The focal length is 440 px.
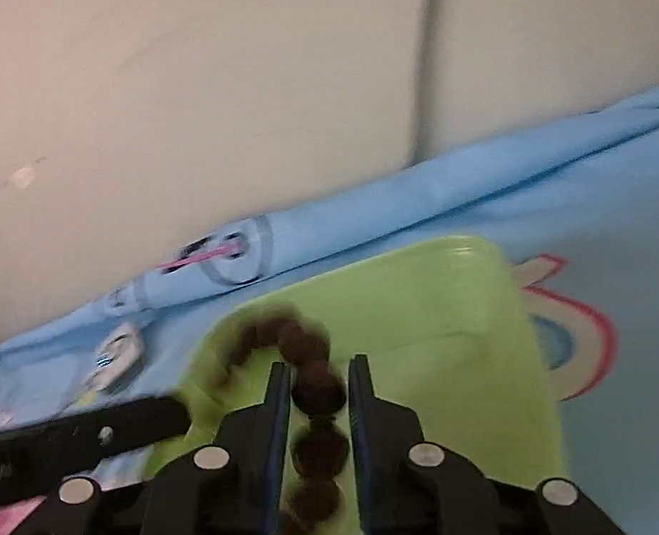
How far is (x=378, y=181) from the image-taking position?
0.339 meters

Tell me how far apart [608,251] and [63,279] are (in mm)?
557

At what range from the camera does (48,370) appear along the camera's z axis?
46.5 cm

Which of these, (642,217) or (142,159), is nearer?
(642,217)

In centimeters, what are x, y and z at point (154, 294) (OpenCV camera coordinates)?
(-17.1, 2.6, 40.4)

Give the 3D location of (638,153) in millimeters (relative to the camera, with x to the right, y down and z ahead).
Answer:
(218, -80, 245)

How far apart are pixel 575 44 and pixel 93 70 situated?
1.325 feet

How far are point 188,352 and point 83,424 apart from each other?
23.1 centimetres

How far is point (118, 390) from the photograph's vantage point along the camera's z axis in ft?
1.161

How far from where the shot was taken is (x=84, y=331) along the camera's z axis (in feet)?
1.502

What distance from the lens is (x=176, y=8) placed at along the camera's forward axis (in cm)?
28.9

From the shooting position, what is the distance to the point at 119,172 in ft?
1.251

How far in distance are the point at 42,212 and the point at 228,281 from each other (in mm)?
252

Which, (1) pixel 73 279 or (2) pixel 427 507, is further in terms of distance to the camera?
(1) pixel 73 279

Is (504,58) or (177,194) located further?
(177,194)

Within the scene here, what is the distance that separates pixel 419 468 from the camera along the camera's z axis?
73mm

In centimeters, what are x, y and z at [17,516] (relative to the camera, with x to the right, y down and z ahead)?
(-27.0, 21.8, 26.3)

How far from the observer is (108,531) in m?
0.062

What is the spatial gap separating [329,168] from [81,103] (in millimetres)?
242

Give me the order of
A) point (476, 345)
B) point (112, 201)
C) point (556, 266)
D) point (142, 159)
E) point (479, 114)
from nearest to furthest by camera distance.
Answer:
1. point (476, 345)
2. point (556, 266)
3. point (479, 114)
4. point (142, 159)
5. point (112, 201)

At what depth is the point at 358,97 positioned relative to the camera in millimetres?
321

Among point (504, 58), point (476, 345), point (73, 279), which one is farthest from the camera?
point (73, 279)

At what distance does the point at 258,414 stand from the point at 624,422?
0.147 m
